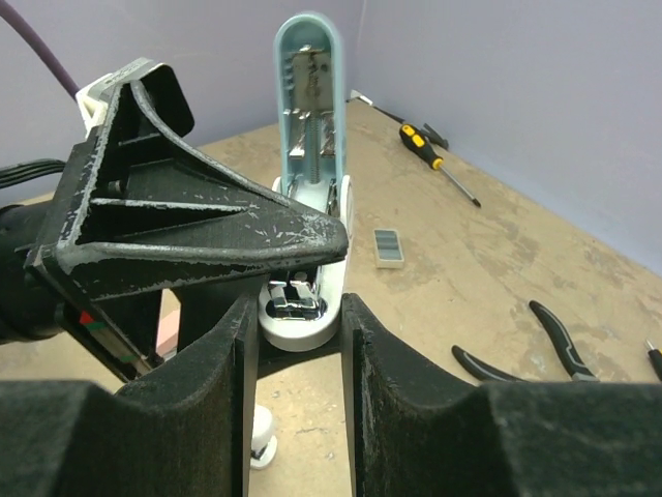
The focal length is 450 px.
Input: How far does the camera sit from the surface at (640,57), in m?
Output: 0.529m
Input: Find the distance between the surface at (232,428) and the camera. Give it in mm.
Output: 83mm
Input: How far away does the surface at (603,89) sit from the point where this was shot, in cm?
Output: 56.8cm
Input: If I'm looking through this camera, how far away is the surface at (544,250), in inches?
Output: 23.1in
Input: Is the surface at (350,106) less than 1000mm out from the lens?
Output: Yes
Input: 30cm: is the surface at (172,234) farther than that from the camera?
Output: No
